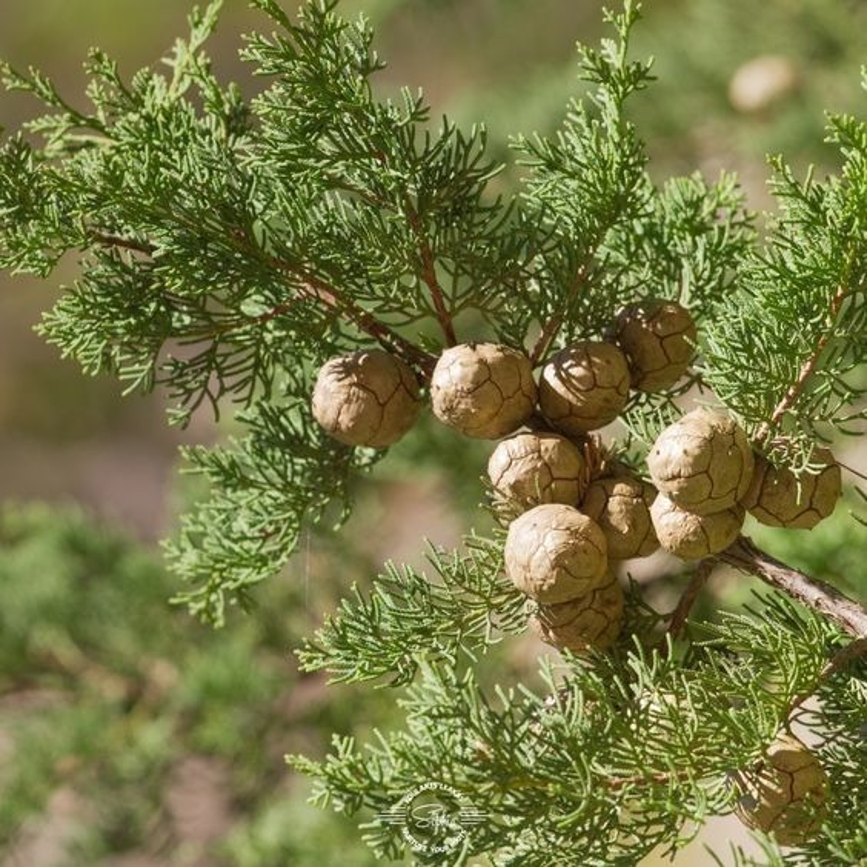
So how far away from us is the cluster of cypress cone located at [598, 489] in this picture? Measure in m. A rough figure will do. The cluster of cypress cone located at [598, 489] sits about 0.54 meters away.
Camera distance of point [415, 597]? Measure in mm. Point [415, 597] sits about 552 millimeters away.
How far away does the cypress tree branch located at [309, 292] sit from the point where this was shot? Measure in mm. The depth is 576 millimeters.
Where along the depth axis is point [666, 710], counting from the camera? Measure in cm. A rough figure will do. About 51 centimeters.
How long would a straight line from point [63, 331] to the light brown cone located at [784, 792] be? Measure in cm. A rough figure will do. Straight line: 24 centimeters.
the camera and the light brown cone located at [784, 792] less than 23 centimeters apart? No
